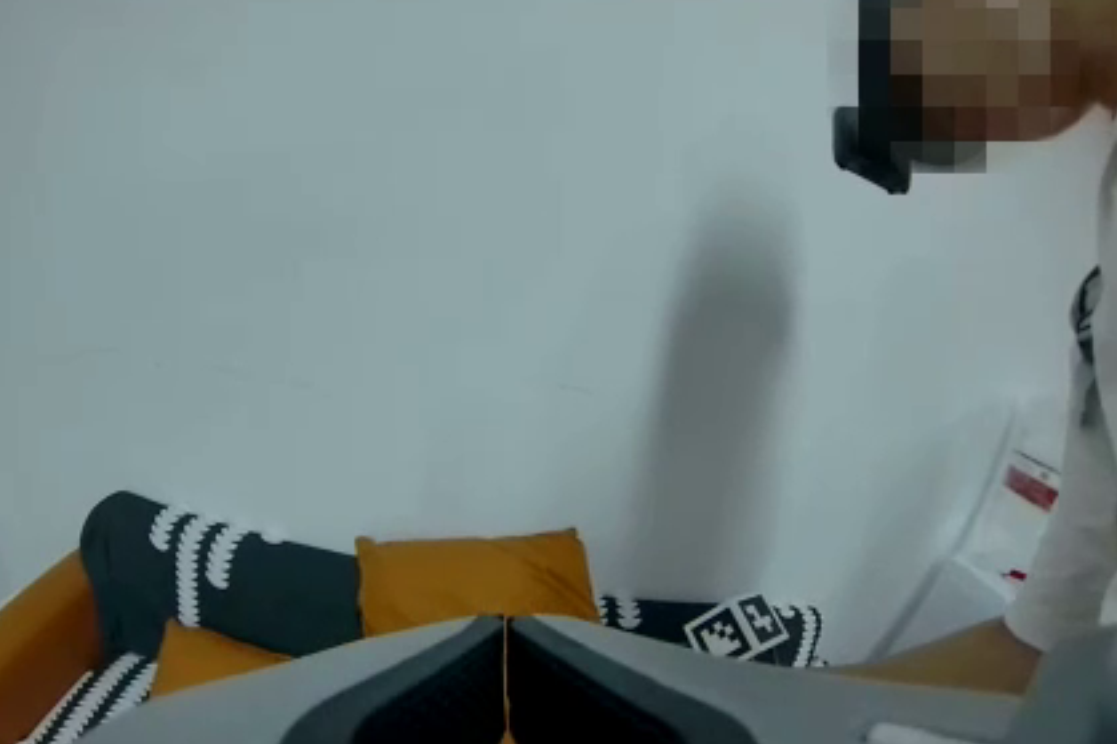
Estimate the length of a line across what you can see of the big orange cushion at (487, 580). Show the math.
Physical size: about 35.1 cm
Edges: (357, 588), (589, 574)
Apparent size = sqrt((589 - 357)^2 + (588 - 574)^2) = 232 px
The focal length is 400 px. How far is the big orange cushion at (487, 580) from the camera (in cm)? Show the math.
Distance = focal length * physical size / apparent size = 400 * 35.1 / 232 = 60.5 cm
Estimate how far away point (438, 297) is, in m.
0.545
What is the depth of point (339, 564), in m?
0.649
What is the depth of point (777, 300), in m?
0.555
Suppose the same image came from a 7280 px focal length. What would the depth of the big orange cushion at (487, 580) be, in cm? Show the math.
Distance = focal length * physical size / apparent size = 7280 * 35.1 / 232 = 1101.4 cm
